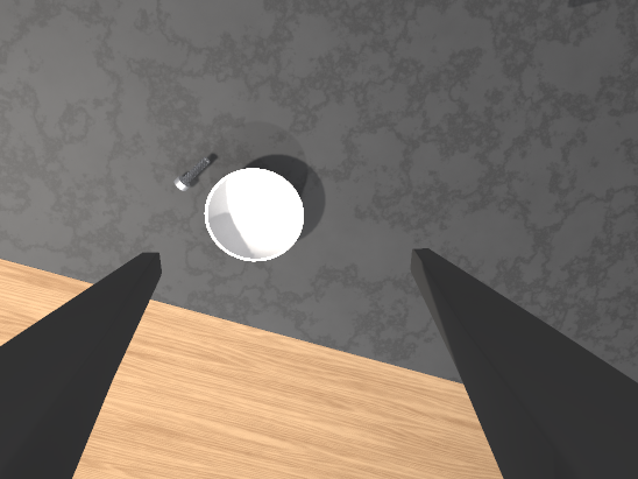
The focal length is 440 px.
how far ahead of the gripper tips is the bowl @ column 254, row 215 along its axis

30.4 cm

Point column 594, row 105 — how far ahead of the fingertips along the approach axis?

31.0 cm

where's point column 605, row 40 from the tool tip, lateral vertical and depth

right: 29.8 cm, up: 5.8 cm, forward: 31.3 cm

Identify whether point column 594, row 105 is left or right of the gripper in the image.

right

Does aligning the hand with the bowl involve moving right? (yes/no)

no

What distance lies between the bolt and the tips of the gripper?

32.2 cm

